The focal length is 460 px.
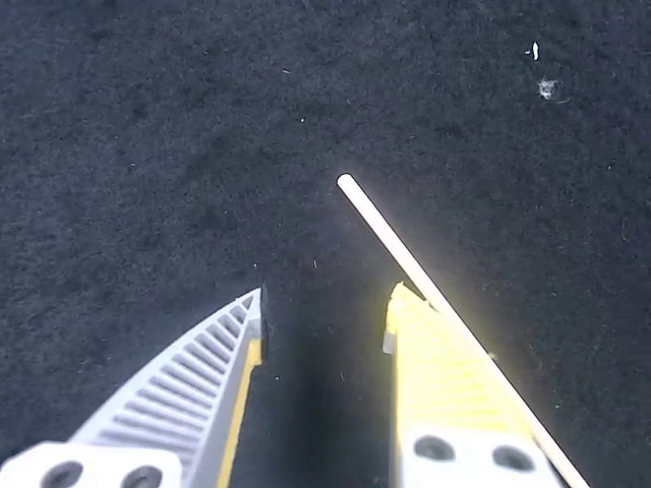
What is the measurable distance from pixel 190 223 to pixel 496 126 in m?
0.121

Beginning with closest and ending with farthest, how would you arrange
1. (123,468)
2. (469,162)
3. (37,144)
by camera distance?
(123,468) → (37,144) → (469,162)

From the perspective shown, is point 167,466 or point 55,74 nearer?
point 167,466

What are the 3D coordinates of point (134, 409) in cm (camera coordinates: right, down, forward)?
(-3.4, 3.3, 8.8)

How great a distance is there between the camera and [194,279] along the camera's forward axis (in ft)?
0.513

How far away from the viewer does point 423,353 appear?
10.4 cm

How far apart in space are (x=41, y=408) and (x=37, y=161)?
7.9cm

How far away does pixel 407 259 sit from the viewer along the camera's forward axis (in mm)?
168

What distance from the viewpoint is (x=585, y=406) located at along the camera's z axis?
175mm

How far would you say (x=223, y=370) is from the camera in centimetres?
10.0

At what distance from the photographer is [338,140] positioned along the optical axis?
0.556 feet

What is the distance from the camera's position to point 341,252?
16.5 cm

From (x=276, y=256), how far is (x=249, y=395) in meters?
0.048

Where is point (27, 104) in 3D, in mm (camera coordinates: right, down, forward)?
(-95, -44, 153)

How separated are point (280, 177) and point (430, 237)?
0.060 meters

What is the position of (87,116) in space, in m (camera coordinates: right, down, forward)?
(-0.076, -0.041, 0.156)

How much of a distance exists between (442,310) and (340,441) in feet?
0.191

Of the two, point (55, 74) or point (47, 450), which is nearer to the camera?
point (47, 450)

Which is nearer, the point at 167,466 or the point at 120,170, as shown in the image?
the point at 167,466

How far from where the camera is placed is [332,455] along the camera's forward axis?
158 mm

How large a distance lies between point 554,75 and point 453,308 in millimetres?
102

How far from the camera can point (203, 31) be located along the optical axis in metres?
0.165

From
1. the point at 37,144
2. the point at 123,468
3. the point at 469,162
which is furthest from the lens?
the point at 469,162
